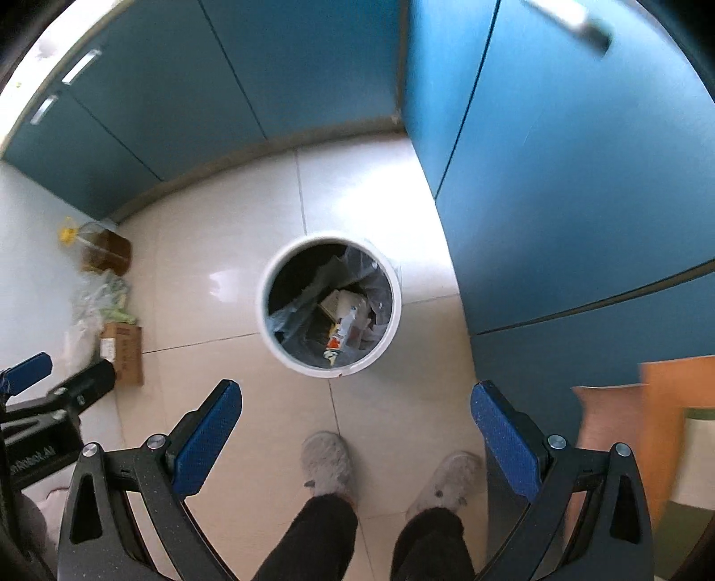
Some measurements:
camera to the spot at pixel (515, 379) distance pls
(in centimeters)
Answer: The range from the camera to the spot at pixel (515, 379) is 39.2 centimeters.
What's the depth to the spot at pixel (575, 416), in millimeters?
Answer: The camera sees the spot at pixel (575, 416) at a depth of 225 millimeters.
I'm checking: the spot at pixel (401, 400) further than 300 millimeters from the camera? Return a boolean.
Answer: true
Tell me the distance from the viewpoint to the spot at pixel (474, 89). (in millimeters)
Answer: The estimated depth of the spot at pixel (474, 89) from the camera is 290 millimeters.
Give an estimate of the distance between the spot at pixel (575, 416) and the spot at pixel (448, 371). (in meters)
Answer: From the spot at pixel (575, 416) to the spot at pixel (448, 371) it is 0.438 meters.
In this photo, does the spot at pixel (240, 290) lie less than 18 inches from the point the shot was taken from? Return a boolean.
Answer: false
